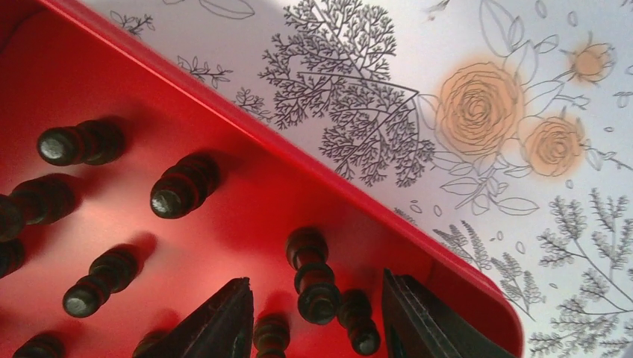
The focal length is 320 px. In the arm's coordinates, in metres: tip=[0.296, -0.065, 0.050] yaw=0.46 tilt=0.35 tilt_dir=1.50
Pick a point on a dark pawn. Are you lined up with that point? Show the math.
Dark pawn: at (89, 143)
Spot straight below the gripper: (324, 295)
Error right in the image ≈ -0.070 m
Error up in the image ≈ 0.046 m
Image right, in the arm's axes = (cos(yaw), sin(yaw)) = (cos(0.46), sin(0.46)) = (0.896, 0.444)
Image up, in the arm's axes = (-sin(yaw), cos(yaw)) = (-0.444, 0.896)
Move = error right * image right + error up * image up = -0.070 * (0.896, 0.444) + 0.046 * (-0.444, 0.896) = (-0.083, 0.010) m
Target = tip + move = (0.296, -0.065) + (-0.083, 0.010) = (0.213, -0.055) m
Distance to move = sqrt((-0.083)^2 + 0.010^2) = 0.084 m
Lined up (within 0.02 m)? 0.084 >= 0.02, so no
